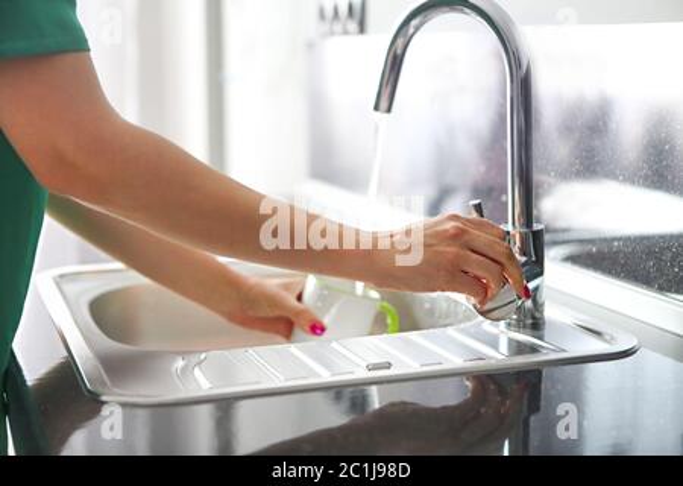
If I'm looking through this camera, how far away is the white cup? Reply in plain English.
Relative to the camera, the white cup sits at a depth of 1.99 m.
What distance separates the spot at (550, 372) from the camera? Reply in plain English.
The camera sees the spot at (550, 372) at a depth of 1.60 m.
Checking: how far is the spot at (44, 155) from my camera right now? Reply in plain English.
The range from the camera to the spot at (44, 155) is 1.50 m.
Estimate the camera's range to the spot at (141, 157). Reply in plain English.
In this image, the depth of the spot at (141, 157) is roughly 1.51 m.
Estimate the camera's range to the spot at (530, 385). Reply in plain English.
The range from the camera to the spot at (530, 385) is 1.56 m.
